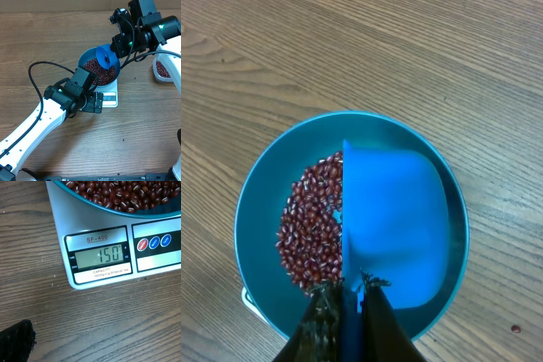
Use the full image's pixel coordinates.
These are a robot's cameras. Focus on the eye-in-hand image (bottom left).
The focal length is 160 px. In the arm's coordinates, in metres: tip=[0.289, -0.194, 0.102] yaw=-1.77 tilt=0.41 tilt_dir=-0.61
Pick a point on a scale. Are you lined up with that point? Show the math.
Scale: pixel (159, 259)
Where the gripper would land: (98, 291)
Offset right in the picture ≈ 0.071 m
Offset up in the picture ≈ 0.041 m
Picture right, in the arm's axes = (cos(yaw), sin(yaw)) = (cos(-1.77), sin(-1.77)) = (-0.198, -0.980)
Picture up, in the arm's axes = (-sin(yaw), cos(yaw)) = (0.980, -0.198)
Move = offset right * picture right + offset up * picture up = 0.071 * (-0.198, -0.980) + 0.041 * (0.980, -0.198) = (0.026, -0.078) m
New position = tip + move = (0.289, -0.194) + (0.026, -0.078) = (0.315, -0.272) m
Distance to move = sqrt(0.026^2 + (-0.078)^2) = 0.082 m
Lined up (within 0.02 m)? 0.082 >= 0.02, so no
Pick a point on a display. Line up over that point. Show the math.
Display: pixel (102, 256)
Where the gripper would land: (98, 291)
Offset right in the picture ≈ 0.002 m
Offset up in the picture ≈ 0.043 m
Picture right, in the arm's axes = (cos(yaw), sin(yaw)) = (cos(-1.77), sin(-1.77)) = (-0.198, -0.980)
Picture up, in the arm's axes = (-sin(yaw), cos(yaw)) = (0.980, -0.198)
Move = offset right * picture right + offset up * picture up = 0.002 * (-0.198, -0.980) + 0.043 * (0.980, -0.198) = (0.042, -0.010) m
New position = tip + move = (0.289, -0.194) + (0.042, -0.010) = (0.331, -0.204) m
Distance to move = sqrt(0.042^2 + (-0.010)^2) = 0.043 m
Lined up before the move (within 0.02 m)? 0.043 >= 0.02, so no
